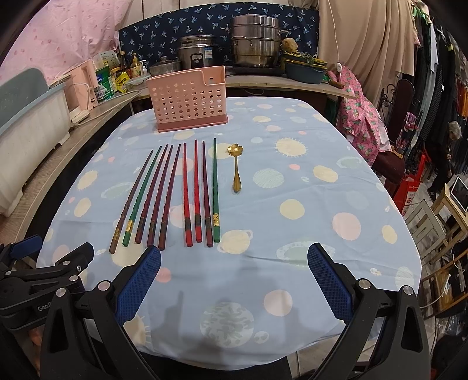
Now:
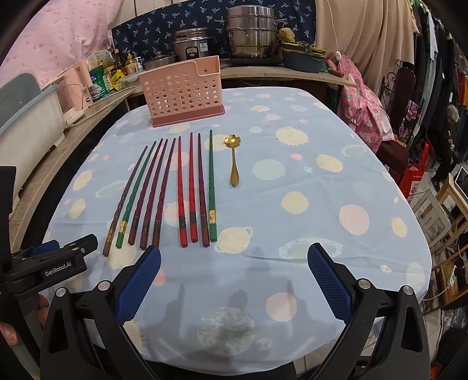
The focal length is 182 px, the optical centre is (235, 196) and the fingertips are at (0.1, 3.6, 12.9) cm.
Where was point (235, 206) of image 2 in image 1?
[236, 211]
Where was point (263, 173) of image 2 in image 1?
[263, 181]
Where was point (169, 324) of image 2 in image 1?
[172, 318]
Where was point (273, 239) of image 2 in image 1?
[271, 242]
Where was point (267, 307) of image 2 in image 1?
[265, 303]
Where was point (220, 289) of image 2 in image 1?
[221, 287]
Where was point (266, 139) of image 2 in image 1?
[266, 149]
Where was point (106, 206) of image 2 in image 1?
[111, 207]
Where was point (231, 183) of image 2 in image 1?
[233, 190]
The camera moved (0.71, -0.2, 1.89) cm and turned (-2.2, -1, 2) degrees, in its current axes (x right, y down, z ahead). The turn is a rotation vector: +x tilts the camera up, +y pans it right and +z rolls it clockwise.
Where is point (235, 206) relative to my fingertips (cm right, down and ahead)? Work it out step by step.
Same point in image 1: (236, 211)
Lens distortion: small
With the camera's turn undone = (236, 211) rotated by (2.2, 1, -2) degrees = (240, 204)
Shift in x = 240 - 235 = 5 px, too small to triangulate
Estimated depth ≈ 22.6 cm
Right of the camera = (x - centre x) × depth / focal length = (235 - 235) × 22.6 / 182 = 0.0 cm
Down from the camera = (y - centre y) × depth / focal length = (206 - 196) × 22.6 / 182 = 1.2 cm
From the fingertips = (right, down, depth) - fingertips = (0.0, 1.2, 22.6) - (0.1, 3.6, 12.9) = (-0.1, -2.4, 9.7) cm
If I closed now, would that point be between the fingertips? no
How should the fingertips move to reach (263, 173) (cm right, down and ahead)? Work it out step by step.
Same point in image 1: (263, 181)
Lens distortion: small
With the camera's turn undone = (263, 181) rotated by (2.2, 1, -2) degrees = (266, 173)
Shift in x = 266 - 263 = 3 px, too small to triangulate
Estimated depth ≈ 26.0 cm
Right of the camera = (x - centre x) × depth / focal length = (263 - 235) × 26.0 / 182 = 4.0 cm
Down from the camera = (y - centre y) × depth / focal length = (173 - 196) × 26.0 / 182 = -3.3 cm
From the fingertips = (right, down, depth) - fingertips = (4.0, -3.3, 26.0) - (0.1, 3.6, 12.9) = (3.9, -6.9, 13.1) cm
If I closed now, would that point be between the fingertips? no
